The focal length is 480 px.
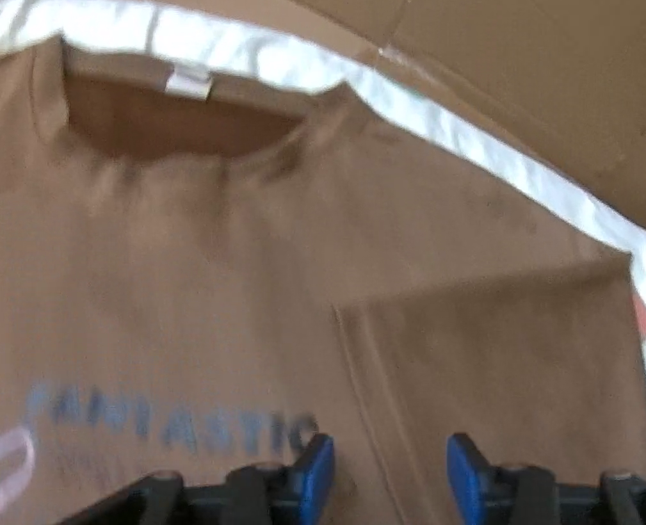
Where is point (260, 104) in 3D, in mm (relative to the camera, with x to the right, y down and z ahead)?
(-37, -90, 256)

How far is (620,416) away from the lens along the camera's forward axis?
205 millimetres

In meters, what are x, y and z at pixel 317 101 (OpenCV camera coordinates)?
(-0.005, -0.095, 0.268)

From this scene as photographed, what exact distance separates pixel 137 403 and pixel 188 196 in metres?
0.095

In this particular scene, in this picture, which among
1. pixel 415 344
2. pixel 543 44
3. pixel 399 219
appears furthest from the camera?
pixel 543 44

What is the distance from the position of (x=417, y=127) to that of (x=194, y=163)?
14.6 centimetres

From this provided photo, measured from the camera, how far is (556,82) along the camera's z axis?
0.303m

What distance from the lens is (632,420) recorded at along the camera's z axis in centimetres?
20.5

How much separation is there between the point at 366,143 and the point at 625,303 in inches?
7.27

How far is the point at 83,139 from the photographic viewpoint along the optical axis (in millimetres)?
214

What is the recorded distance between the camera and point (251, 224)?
0.215 meters

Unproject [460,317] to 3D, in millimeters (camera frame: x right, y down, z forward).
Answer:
(64, 25, 214)

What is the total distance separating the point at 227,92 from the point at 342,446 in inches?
7.77

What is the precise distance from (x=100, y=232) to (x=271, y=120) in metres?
0.109

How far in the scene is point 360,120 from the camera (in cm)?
26.1

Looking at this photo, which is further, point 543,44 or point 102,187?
point 543,44

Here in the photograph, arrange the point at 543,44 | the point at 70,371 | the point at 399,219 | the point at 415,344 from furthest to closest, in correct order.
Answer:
the point at 543,44
the point at 399,219
the point at 415,344
the point at 70,371

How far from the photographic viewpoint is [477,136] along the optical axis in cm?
31.1

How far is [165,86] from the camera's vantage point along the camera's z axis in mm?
246

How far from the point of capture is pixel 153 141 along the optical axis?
0.225 metres

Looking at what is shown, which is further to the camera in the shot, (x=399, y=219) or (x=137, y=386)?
(x=399, y=219)

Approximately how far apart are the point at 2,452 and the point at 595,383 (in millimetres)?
276
